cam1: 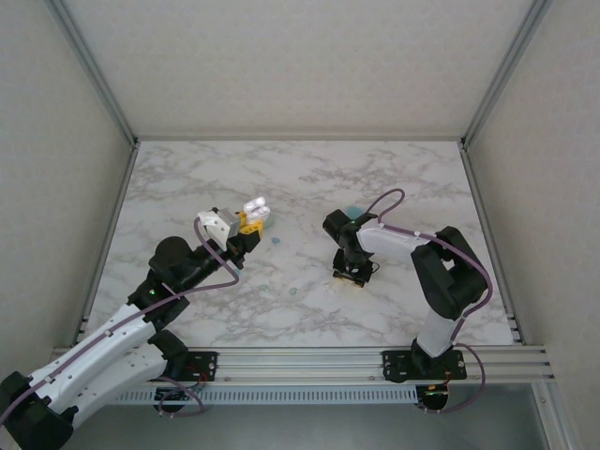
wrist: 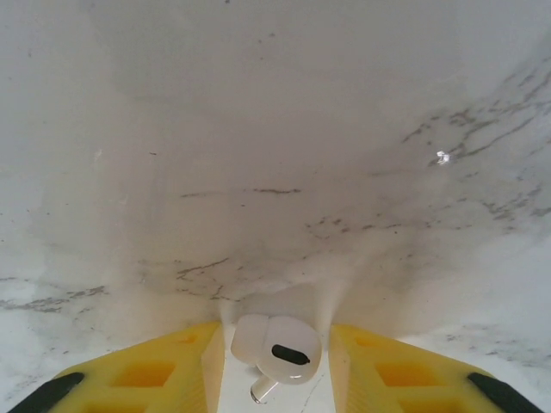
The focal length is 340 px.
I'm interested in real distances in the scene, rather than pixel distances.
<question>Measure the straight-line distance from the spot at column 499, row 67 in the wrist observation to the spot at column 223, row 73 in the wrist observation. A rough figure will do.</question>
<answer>2 inches</answer>
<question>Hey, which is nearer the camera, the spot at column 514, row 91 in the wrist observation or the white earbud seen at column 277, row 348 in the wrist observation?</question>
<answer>The spot at column 514, row 91 in the wrist observation</answer>
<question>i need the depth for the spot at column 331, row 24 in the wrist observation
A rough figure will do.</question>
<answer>2 inches</answer>
